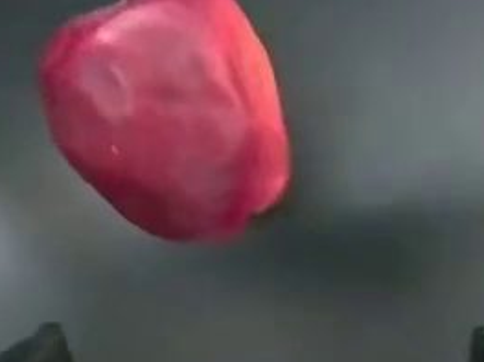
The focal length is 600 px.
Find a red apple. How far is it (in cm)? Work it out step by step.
Position in the image: (155, 68)
Endpoints: (85, 14), (274, 203)
Apparent size = √((274 - 85)² + (203 - 14)²) = 267 px
Real size ≈ 7.6 cm
Distance from the camera = focal length × real size / apparent size = 600 × 7.6 / 267 = 17.1 cm
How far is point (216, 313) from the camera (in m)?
0.233
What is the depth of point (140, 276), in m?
0.235
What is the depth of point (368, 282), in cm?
22.3
